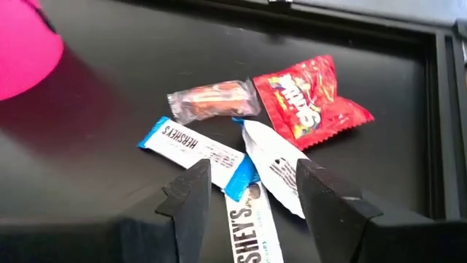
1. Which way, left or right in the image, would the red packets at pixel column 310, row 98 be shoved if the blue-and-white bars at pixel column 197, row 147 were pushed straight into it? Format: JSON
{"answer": "right"}
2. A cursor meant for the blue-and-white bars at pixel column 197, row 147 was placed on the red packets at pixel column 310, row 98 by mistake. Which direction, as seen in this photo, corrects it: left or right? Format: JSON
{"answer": "left"}
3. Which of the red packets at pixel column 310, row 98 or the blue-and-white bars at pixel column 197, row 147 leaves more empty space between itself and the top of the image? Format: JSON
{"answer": "the blue-and-white bars"}
